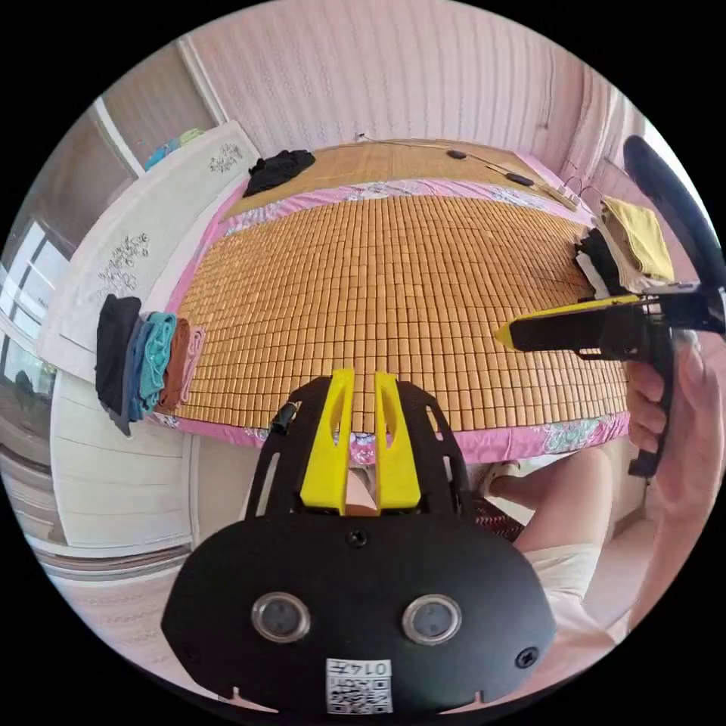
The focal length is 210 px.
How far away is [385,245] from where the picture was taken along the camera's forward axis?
0.685m

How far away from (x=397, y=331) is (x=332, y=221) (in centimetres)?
61.2

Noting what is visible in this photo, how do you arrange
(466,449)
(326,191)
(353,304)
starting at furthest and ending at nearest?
(326,191) > (353,304) > (466,449)

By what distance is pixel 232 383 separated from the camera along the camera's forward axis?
1.942 feet

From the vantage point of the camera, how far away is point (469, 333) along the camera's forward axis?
0.534 m

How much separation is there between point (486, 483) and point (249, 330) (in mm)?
1235

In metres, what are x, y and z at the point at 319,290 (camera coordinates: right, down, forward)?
(-0.154, -0.251, 0.649)

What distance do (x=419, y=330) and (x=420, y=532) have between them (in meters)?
0.548

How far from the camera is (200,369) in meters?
0.632

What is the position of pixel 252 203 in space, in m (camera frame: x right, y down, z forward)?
(-0.757, -1.083, 1.024)

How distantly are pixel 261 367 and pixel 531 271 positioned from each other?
961 mm

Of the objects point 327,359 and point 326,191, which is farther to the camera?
point 326,191

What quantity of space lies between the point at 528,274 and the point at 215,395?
1137 mm

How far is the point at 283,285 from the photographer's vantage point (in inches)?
26.94

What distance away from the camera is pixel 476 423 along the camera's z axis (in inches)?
18.05

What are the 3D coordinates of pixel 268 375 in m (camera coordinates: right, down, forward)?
(-0.285, 0.019, 0.578)

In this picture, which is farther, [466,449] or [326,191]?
[326,191]

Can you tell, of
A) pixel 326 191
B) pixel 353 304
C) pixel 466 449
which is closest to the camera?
pixel 466 449

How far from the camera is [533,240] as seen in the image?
62.2 centimetres

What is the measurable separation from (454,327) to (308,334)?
412 millimetres

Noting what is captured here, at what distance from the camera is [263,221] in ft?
2.924

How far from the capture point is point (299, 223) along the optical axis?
32.12 inches

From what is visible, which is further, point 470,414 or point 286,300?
point 286,300
